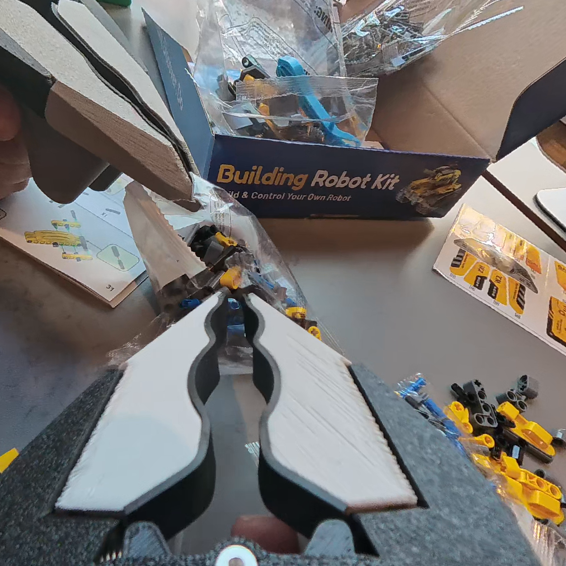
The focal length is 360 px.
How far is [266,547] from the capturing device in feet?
0.459

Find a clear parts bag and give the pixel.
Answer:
(228, 276)

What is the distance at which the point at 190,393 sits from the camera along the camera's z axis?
8.2 centimetres

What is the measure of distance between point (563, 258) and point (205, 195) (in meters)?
0.383

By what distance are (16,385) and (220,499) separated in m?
0.106

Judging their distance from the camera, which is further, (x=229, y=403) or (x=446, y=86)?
(x=446, y=86)

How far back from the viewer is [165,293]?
0.554 feet

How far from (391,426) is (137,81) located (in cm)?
16.8

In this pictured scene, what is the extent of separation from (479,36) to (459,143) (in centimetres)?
10.2

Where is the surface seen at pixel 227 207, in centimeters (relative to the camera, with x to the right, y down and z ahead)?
(-2.7, -3.2, 16.8)

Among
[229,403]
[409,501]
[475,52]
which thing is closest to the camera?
[409,501]

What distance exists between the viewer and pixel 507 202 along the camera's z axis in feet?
1.429

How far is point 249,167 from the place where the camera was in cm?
24.1

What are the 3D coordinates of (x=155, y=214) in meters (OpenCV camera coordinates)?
(-0.056, -0.028, 0.156)

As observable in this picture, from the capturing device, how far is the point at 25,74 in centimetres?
12.2

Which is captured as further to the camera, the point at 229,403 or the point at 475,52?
the point at 475,52

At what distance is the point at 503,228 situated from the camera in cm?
39.6

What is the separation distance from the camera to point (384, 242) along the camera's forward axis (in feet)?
1.034
